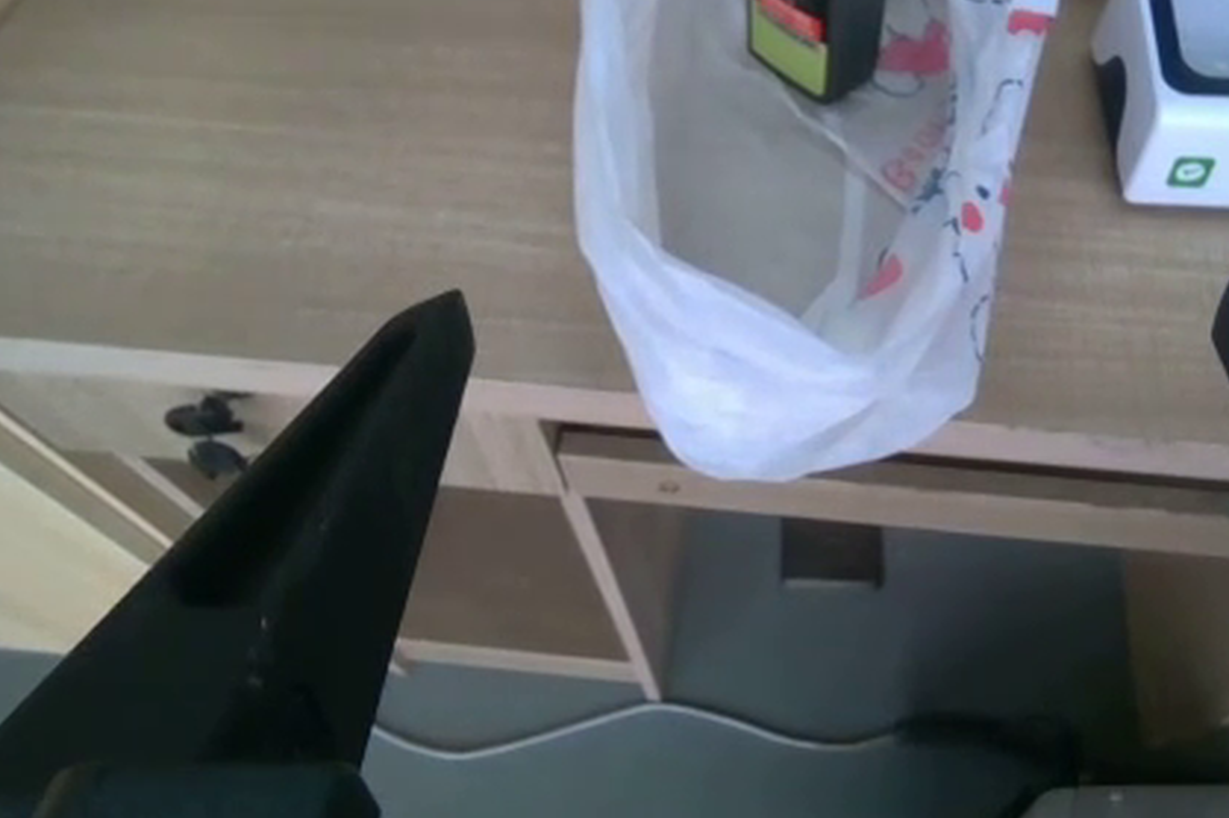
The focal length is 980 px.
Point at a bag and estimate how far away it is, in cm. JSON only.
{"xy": [792, 222], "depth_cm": 43.7}
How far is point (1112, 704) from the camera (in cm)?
100.6
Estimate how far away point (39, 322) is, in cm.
41.0
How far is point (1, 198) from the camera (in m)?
0.447
